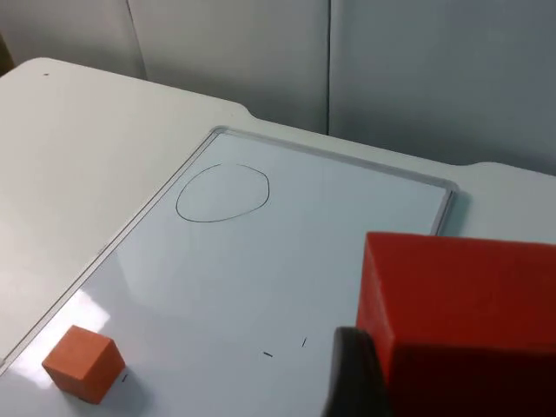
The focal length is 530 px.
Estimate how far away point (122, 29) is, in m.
1.012
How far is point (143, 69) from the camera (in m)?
1.059
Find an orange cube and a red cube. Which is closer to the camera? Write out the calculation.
Orange cube: pixel (83, 365), depth ≈ 51.2 cm
Red cube: pixel (456, 312), depth ≈ 9.7 cm
Compare the depths: 9.7 < 51.2
Answer: red cube
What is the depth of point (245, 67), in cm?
93.0
